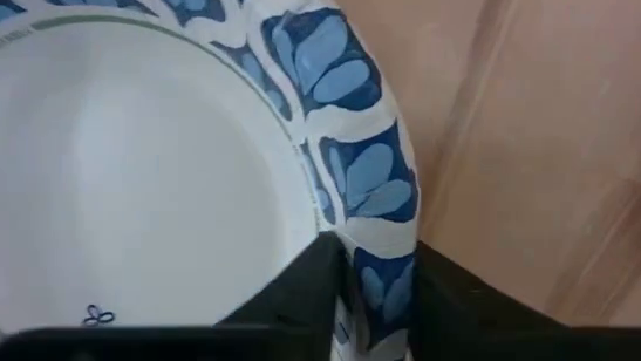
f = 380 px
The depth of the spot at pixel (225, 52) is 9.7 centimeters.
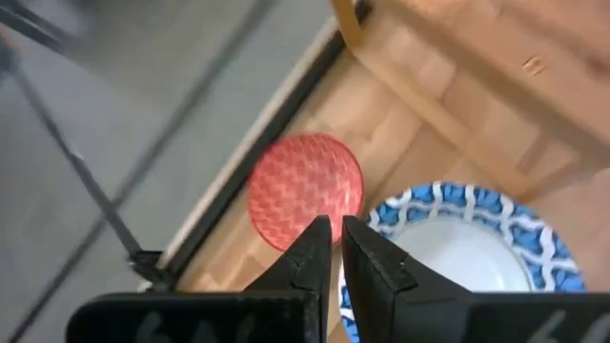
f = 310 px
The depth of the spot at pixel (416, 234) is 29.8 centimeters.
